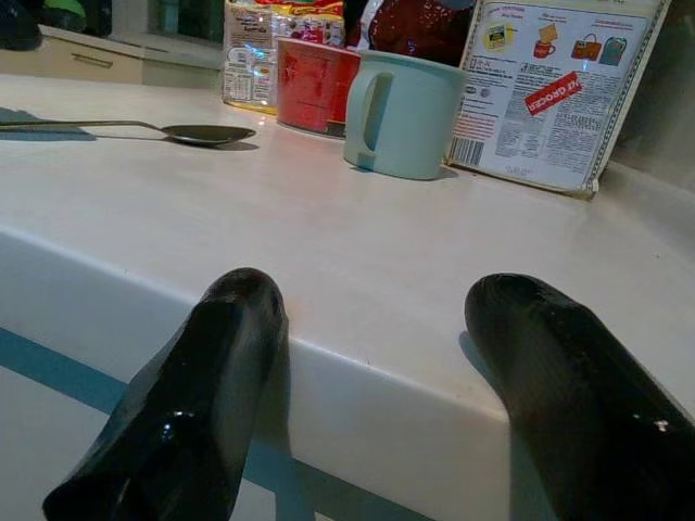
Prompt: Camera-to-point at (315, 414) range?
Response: Around 4.0 inches.

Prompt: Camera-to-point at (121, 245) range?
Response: Around 5.0 inches.

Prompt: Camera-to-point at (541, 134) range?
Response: Around 15.5 inches.

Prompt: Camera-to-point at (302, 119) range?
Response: Around 17.9 inches.

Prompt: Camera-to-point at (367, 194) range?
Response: Around 10.3 inches.

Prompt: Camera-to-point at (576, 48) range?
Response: Around 14.3 inches.

